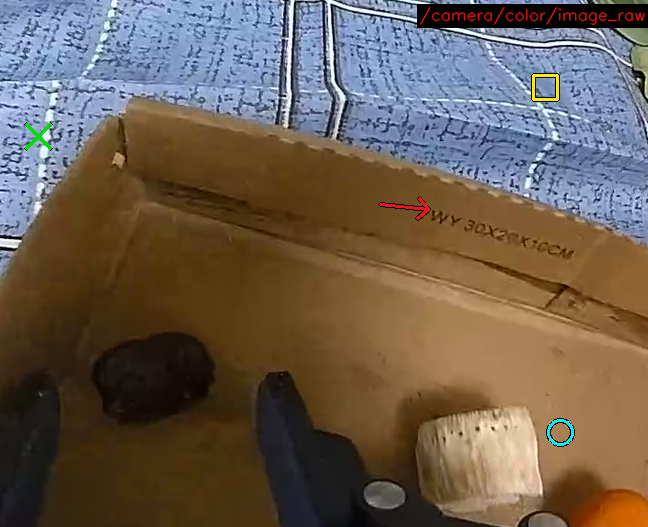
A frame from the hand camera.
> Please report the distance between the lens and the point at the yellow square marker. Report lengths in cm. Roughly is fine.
It's 21 centimetres away.
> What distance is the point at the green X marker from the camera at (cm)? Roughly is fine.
15 centimetres, roughly.
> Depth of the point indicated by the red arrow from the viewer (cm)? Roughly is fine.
The point indicated by the red arrow sits about 14 centimetres away.
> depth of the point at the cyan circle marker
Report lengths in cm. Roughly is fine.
Somewhere near 15 centimetres.
